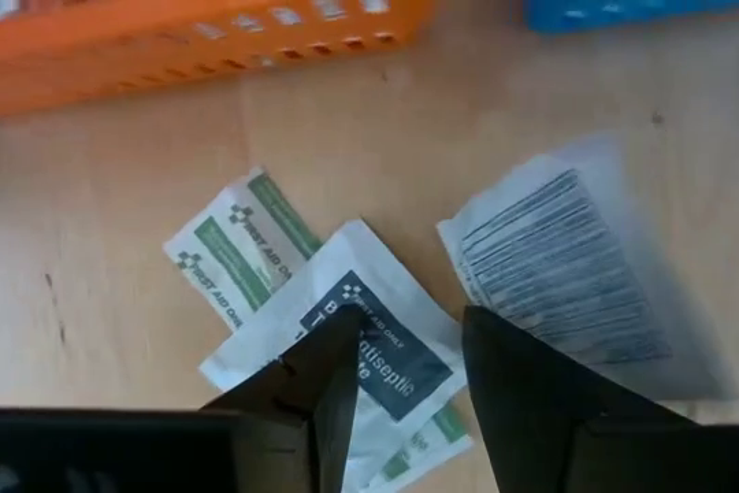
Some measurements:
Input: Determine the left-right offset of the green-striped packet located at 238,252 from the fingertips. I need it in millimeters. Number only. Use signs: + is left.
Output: 42
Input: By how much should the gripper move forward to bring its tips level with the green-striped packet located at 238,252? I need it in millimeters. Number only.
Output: 11
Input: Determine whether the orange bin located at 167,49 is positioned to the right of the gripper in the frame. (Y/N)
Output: N.
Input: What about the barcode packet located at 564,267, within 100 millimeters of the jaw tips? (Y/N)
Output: Y.
